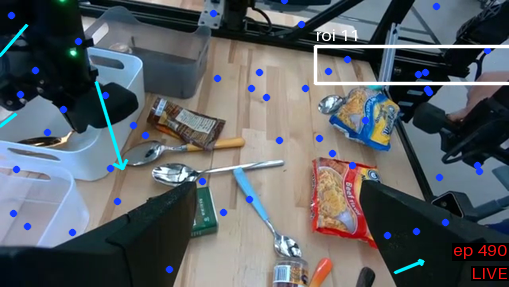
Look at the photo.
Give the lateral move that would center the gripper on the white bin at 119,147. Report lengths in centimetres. 21.7cm left
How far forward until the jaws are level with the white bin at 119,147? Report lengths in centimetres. 26.5cm
